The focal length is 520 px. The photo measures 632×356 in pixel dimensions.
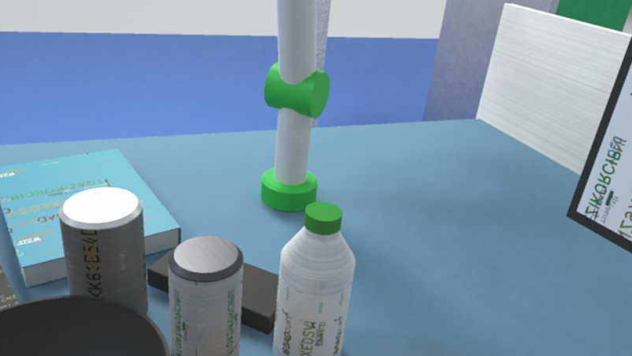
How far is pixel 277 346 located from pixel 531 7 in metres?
1.777

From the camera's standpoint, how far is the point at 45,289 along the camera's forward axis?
0.514 m

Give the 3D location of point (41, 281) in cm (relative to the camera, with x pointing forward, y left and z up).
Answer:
(51.9, 27.6, -10.4)

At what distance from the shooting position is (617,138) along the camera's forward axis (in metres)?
0.486

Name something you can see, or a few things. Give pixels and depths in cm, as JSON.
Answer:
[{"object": "can", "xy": [105, 245], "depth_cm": 42.0}, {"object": "bottle", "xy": [314, 292], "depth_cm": 41.0}, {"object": "book", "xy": [51, 187], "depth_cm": 63.6}]

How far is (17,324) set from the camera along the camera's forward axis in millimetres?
420

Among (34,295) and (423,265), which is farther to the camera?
(423,265)

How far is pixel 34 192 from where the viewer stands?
62.2 cm

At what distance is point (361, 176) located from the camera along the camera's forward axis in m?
0.815

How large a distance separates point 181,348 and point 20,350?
0.145 m

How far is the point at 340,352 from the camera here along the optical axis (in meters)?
0.470

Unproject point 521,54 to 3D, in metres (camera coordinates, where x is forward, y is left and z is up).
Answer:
(1.002, -0.400, 0.240)

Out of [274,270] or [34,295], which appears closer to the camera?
[34,295]

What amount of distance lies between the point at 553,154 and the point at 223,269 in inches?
31.00

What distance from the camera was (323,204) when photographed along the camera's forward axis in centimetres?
42.3

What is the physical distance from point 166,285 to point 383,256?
0.830ft

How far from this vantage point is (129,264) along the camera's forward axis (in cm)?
44.3
